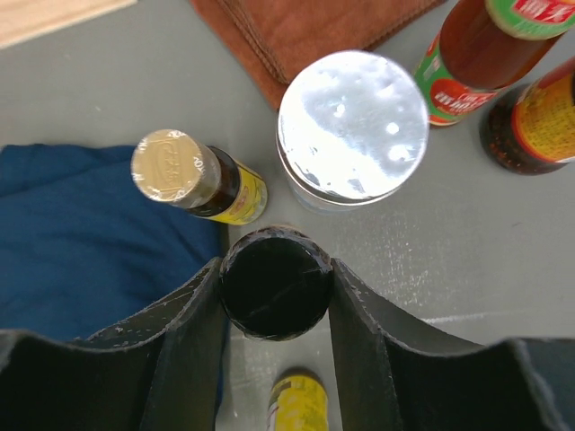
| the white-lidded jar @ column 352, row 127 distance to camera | 5.1 in |
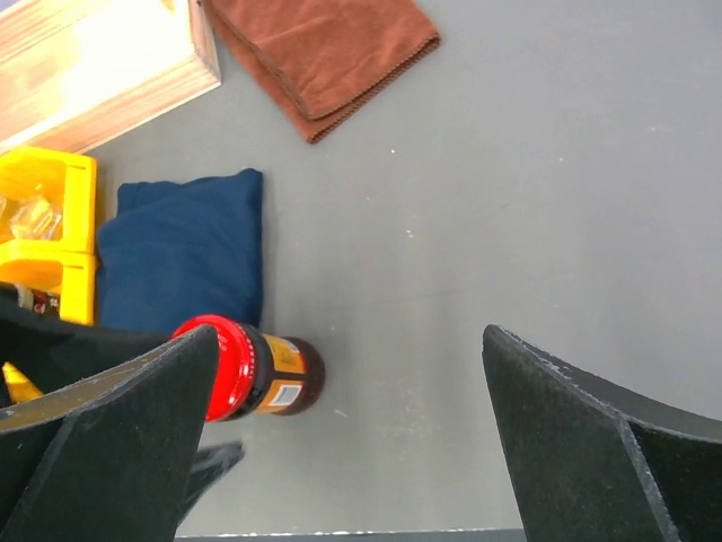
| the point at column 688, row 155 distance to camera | 13.5 in |
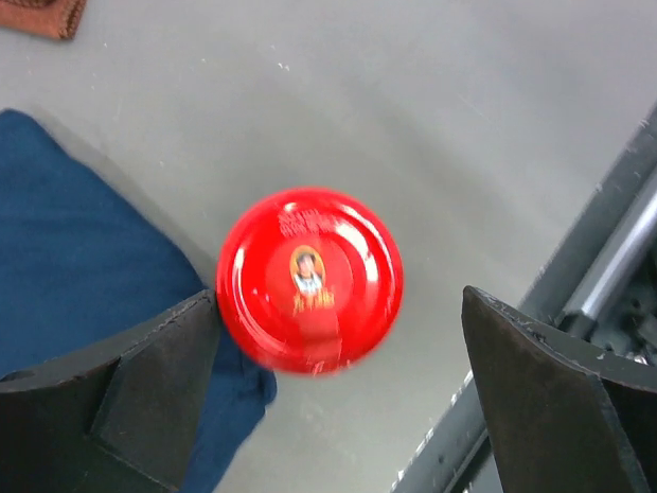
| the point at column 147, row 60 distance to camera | 11.3 in |
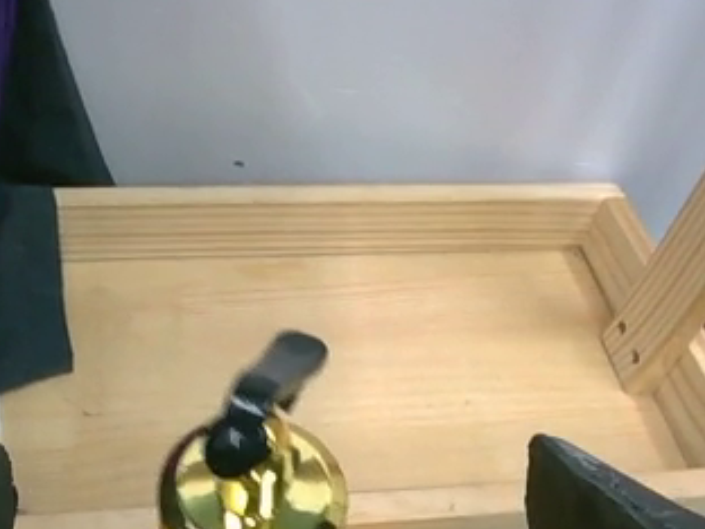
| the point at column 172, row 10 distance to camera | 20.1 in |
